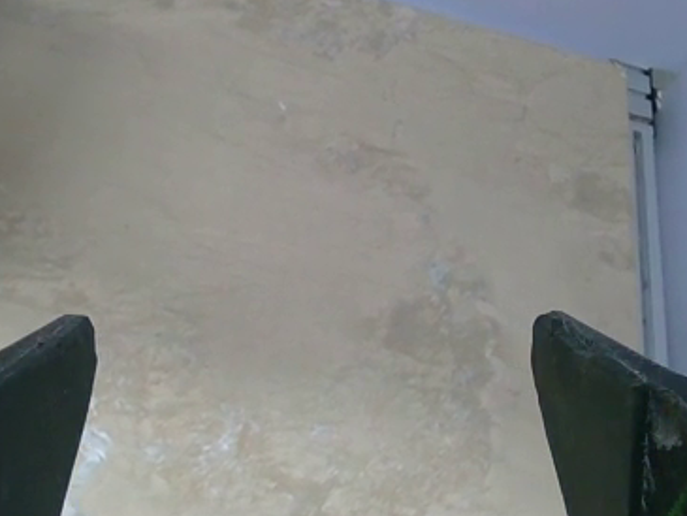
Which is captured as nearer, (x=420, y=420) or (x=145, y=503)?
(x=145, y=503)

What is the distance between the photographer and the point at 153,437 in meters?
0.43

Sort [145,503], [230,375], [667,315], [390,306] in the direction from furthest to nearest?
1. [667,315]
2. [390,306]
3. [230,375]
4. [145,503]

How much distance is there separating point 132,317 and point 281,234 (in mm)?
115

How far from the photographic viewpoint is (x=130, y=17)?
568 mm

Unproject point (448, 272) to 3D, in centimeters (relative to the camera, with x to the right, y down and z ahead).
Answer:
(7.4, 1.0, 52.3)

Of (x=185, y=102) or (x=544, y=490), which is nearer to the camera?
(x=544, y=490)

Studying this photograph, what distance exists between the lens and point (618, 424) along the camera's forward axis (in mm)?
109

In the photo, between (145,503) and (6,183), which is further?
(6,183)

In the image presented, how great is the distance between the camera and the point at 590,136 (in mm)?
615

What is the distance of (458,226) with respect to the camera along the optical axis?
543mm

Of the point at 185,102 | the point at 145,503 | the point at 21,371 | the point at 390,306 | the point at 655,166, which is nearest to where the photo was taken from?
the point at 21,371

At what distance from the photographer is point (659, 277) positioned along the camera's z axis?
0.58m

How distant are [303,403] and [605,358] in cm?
35.4

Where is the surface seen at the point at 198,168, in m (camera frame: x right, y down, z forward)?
(-0.102, -0.063, 0.518)

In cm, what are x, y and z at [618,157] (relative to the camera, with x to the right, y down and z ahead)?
(22.5, -8.3, 61.2)

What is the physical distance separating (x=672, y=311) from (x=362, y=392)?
10.85 inches

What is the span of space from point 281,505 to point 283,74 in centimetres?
32.2

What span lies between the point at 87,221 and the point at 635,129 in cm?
46.8

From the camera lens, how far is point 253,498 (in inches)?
16.67

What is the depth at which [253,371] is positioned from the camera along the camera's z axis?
458 millimetres

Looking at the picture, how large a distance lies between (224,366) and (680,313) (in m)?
0.36

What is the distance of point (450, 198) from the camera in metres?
0.55
